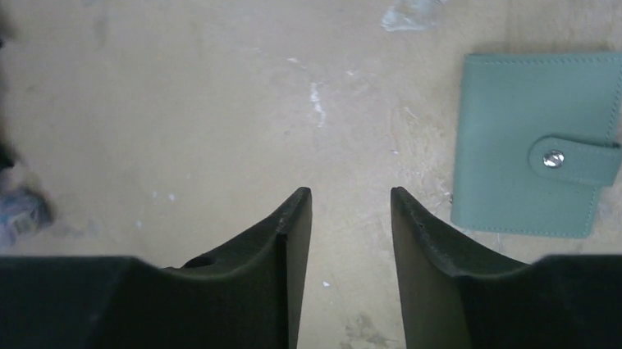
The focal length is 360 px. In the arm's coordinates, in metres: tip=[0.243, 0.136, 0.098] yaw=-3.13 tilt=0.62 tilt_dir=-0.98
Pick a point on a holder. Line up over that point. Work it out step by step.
Holder: at (537, 145)
Going straight down, the gripper lands at: (403, 133)
Error right in the picture: about 0.076 m
Error up in the picture: about 0.007 m, ignoring height (the point only appears below the landing spot because of the viewpoint)
Picture right, in the arm's axes = (cos(yaw), sin(yaw)) = (cos(-3.13), sin(-3.13)) = (-1.000, -0.012)
Picture up, in the arm's axes = (-sin(yaw), cos(yaw)) = (0.012, -1.000)
Move = error right * picture right + error up * picture up = 0.076 * (-1.000, -0.012) + 0.007 * (0.012, -1.000) = (-0.076, -0.008) m
New position = tip + move = (0.243, 0.136) + (-0.076, -0.008) = (0.167, 0.128) m
Length of the move = sqrt((-0.076)^2 + (-0.008)^2) = 0.076 m
Lined up before moving (within 0.02 m)? 0.076 >= 0.02, so no
